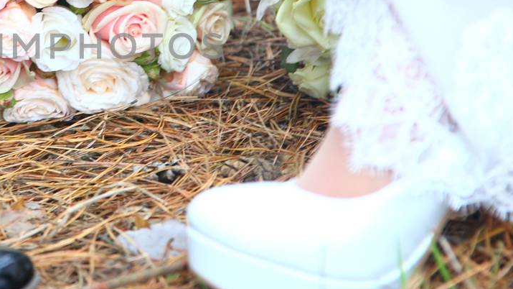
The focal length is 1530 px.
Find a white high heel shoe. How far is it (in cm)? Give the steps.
Position in the image: (309, 244)
Opposite edges: (187, 246), (431, 239)
Span in pixels = √((431 - 187)² + (246 - 239)²) = 244 px
True span ≈ 12.5 cm
Distance from the camera = focal length × true span / span in pixels = 1530 × 12.5 / 244 = 78.4 cm
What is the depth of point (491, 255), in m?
0.81
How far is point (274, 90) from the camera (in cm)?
103.8
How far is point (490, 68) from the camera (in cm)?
76.8
